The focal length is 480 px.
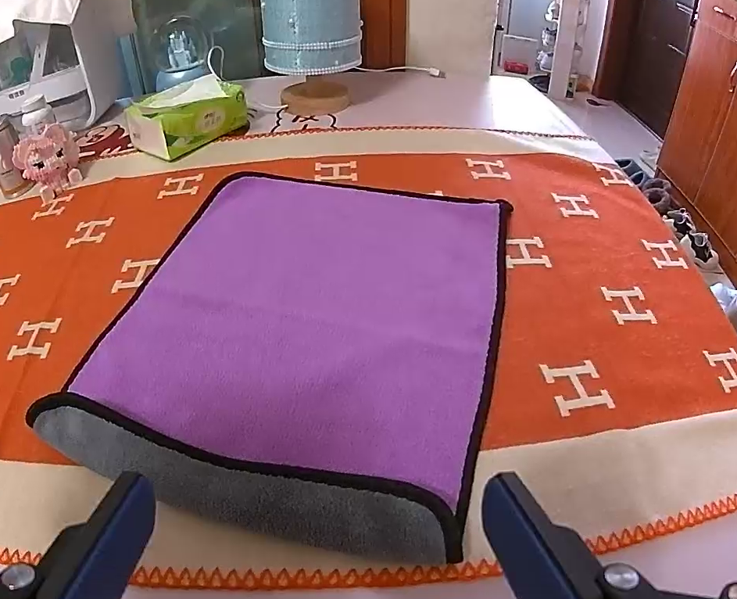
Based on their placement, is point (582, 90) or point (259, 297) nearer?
point (259, 297)

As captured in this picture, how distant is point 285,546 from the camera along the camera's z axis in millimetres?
241

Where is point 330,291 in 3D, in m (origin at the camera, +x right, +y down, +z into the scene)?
(-0.030, -0.007, 0.379)

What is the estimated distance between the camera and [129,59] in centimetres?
72.7

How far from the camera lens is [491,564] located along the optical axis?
23.5cm

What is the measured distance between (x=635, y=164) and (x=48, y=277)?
97.49 inches

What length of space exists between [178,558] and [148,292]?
22.8cm

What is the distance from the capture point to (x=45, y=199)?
49.3 centimetres

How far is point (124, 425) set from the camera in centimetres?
26.8

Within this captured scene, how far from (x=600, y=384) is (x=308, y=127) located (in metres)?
0.473

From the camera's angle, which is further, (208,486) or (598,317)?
(598,317)

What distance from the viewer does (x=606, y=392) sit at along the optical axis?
1.047ft

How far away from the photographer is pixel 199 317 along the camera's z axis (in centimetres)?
35.6

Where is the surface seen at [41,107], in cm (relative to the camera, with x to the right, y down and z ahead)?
(-46.2, -29.6, 53.8)

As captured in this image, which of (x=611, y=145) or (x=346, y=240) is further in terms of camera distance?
(x=611, y=145)

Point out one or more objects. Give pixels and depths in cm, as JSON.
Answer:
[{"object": "towel", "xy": [309, 325], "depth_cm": 35.3}]

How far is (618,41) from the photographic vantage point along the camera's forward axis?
259.0 centimetres

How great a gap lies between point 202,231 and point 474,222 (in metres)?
0.257
